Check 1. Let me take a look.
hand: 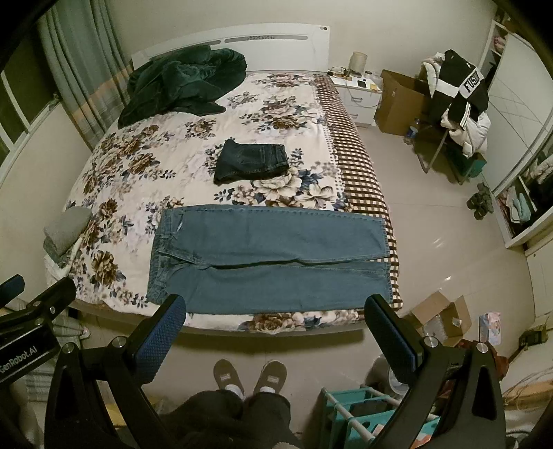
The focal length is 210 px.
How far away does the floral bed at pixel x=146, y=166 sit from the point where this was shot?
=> roughly 87.3 cm
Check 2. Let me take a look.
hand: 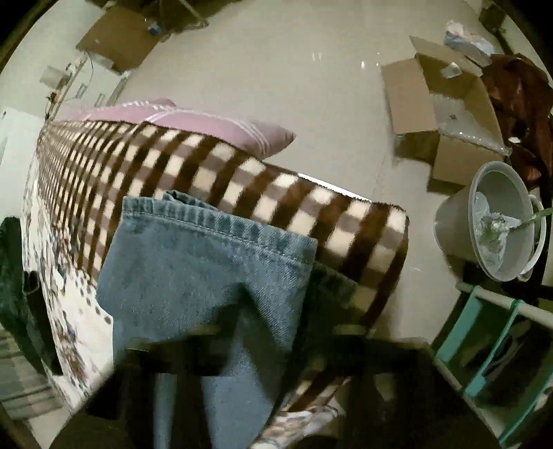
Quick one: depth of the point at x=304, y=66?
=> roughly 90.7 cm
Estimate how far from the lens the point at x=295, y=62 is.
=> roughly 92.3 cm
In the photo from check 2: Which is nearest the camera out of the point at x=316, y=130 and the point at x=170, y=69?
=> the point at x=316, y=130
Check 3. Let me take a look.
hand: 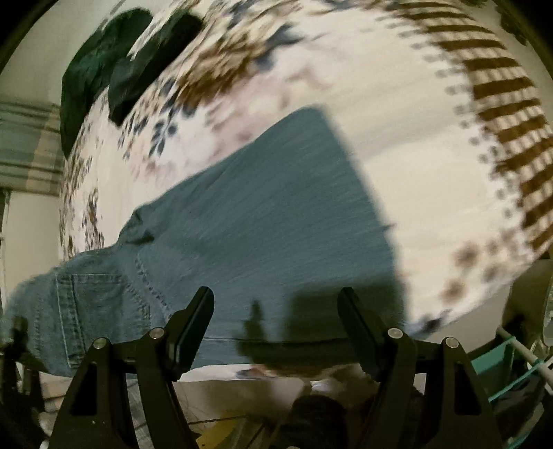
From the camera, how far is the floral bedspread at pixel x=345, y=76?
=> roughly 20.9 cm
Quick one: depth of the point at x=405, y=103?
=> roughly 19.1 cm
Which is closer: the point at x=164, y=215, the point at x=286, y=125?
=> the point at x=286, y=125
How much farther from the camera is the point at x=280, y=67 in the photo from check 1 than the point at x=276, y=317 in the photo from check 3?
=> 112.1 cm
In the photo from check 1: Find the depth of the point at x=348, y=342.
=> roughly 96.9 cm
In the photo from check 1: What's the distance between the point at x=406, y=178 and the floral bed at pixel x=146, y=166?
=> roughly 184.1 cm
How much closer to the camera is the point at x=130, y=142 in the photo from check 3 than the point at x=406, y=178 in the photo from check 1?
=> 105.6 cm
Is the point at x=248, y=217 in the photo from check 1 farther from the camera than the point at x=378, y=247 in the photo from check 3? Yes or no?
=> yes
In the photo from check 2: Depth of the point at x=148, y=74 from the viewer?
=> roughly 132.7 cm
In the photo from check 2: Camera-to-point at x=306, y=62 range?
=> roughly 90.4 cm
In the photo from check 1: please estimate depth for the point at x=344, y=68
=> roughly 139.4 cm
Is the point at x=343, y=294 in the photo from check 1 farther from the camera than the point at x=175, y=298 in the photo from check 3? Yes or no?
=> yes
